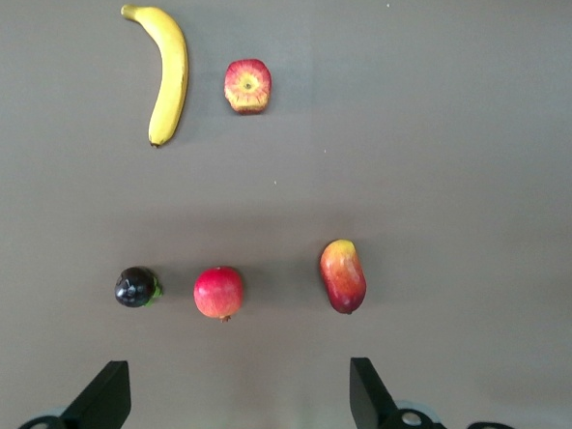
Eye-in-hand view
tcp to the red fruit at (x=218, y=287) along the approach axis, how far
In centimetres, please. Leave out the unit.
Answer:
38.6
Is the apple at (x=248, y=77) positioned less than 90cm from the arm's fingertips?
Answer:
Yes
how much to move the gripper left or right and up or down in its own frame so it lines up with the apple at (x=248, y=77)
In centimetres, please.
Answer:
1.3 left, then 22.8 up
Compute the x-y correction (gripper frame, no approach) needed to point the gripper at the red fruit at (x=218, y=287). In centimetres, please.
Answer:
6.0 left, then 6.2 down
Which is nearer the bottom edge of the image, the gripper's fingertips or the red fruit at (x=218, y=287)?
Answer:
The gripper's fingertips
